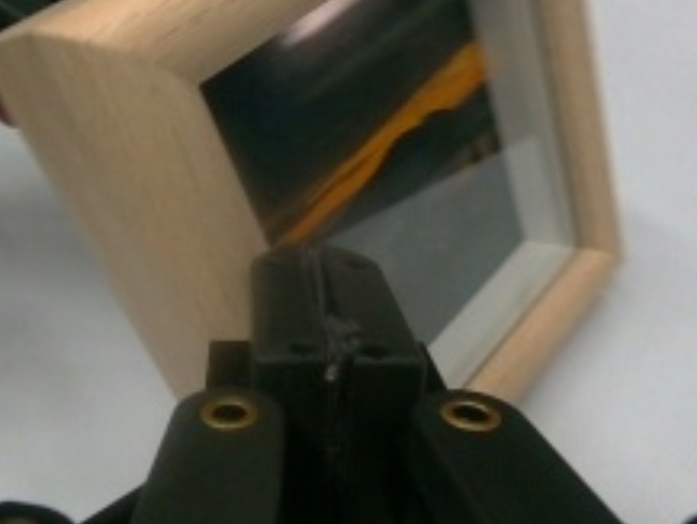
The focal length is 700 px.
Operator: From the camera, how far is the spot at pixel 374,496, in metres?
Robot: Depth: 0.082 metres.
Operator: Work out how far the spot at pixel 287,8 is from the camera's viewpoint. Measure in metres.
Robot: Somewhere near 0.107 metres.
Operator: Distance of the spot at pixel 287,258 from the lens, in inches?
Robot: The camera is 4.0 inches from the spot at pixel 287,258.
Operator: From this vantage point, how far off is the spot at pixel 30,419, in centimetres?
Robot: Close to 17.2 centimetres.
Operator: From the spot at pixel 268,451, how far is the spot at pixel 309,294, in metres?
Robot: ~0.030 metres
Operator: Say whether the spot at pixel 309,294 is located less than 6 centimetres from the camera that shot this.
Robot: Nope
